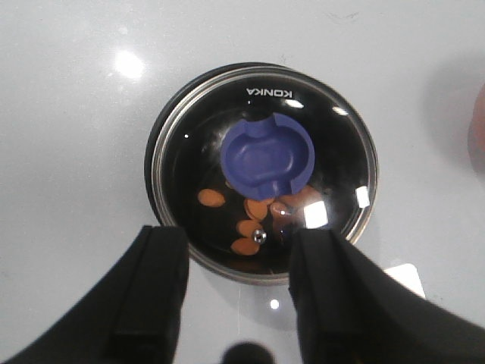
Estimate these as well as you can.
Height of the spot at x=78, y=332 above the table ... 29.4 cm.
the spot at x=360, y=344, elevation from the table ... 28.9 cm.
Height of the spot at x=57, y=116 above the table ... 0.0 cm.
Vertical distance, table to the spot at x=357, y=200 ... 8.8 cm.
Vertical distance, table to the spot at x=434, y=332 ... 30.2 cm.
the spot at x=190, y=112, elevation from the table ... 8.5 cm.
